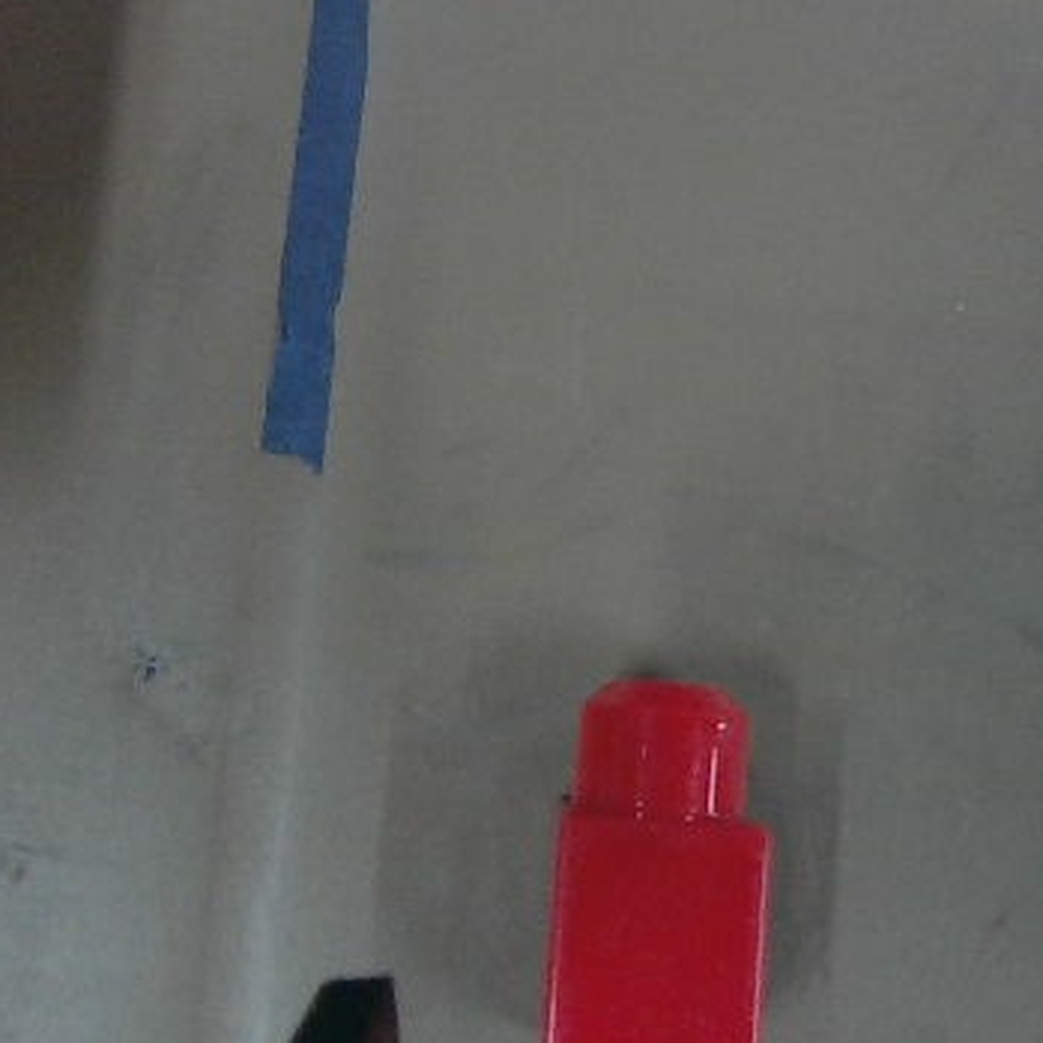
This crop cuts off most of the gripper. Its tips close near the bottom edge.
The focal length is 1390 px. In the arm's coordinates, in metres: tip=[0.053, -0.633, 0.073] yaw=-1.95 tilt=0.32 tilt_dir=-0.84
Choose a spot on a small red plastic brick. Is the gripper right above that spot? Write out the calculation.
Small red plastic brick: at (655, 966)
Spot straight below the gripper: (754, 953)
Error right in the image ≈ -0.014 m
Error up in the image ≈ -0.001 m
Image right, in the arm's axes = (cos(yaw), sin(yaw)) = (cos(-1.95), sin(-1.95)) = (-0.370, -0.929)
Image up, in the arm's axes = (-sin(yaw), cos(yaw)) = (0.929, -0.370)
Move = error right × image right + error up × image up = -0.014 × (-0.370, -0.929) + (-0.001) × (0.929, -0.370) = (0.004, 0.013) m
Target = tip + move = (0.053, -0.633) + (0.004, 0.013) = (0.057, -0.620) m
Distance to move = √(0.004² + 0.013²) = 0.014 m
Lined up (within 0.02 m)? 0.014 < 0.02, so yes
